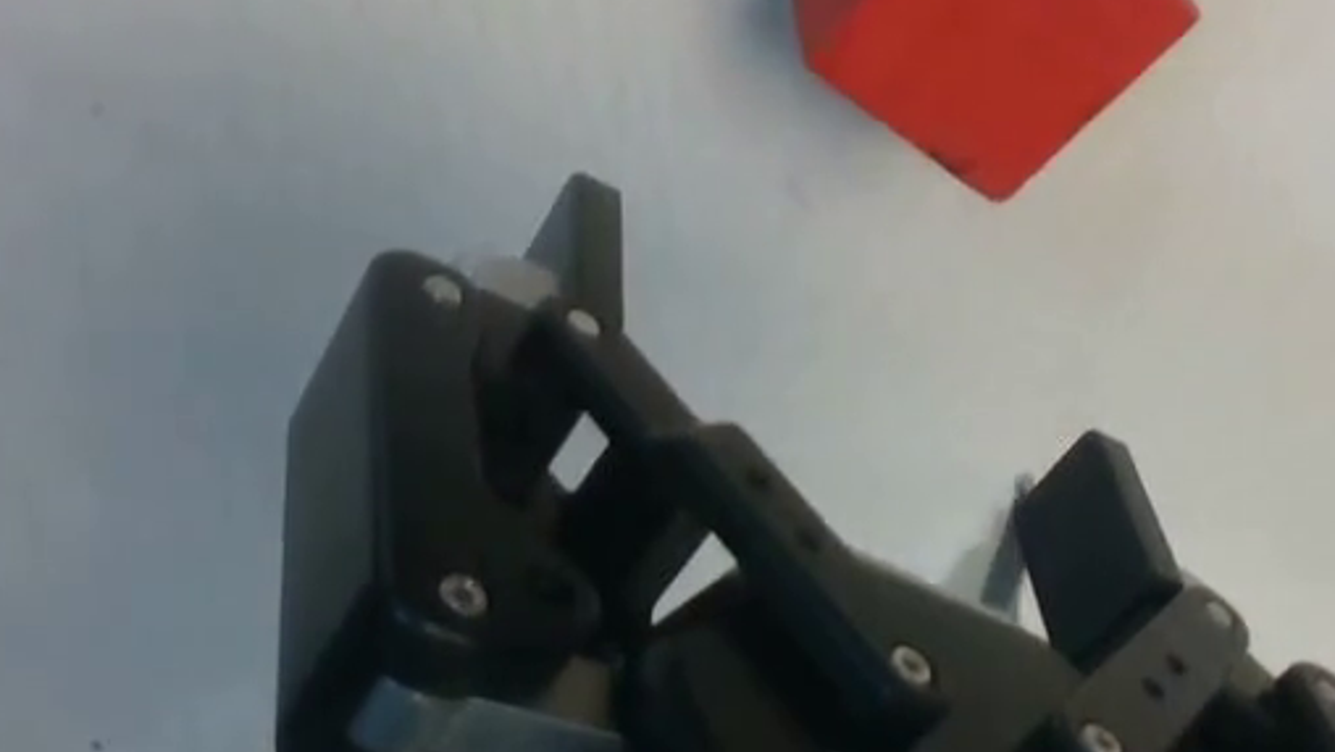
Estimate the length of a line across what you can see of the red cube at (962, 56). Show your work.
True size ≈ 6.1 cm
Edge pixels: (802, 56), (1160, 56)
Apparent size = 1160 − 802 = 358 px
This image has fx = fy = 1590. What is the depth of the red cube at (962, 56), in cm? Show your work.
Depth = focal length × true size / apparent size = 1590 × 6.1 / 358 = 27.1 cm
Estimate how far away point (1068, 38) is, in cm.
27.7
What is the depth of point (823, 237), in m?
0.36
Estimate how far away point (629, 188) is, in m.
0.36
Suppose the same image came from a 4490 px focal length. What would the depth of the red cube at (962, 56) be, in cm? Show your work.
Depth = focal length × true size / apparent size = 4490 × 6.1 / 358 = 76.5 cm
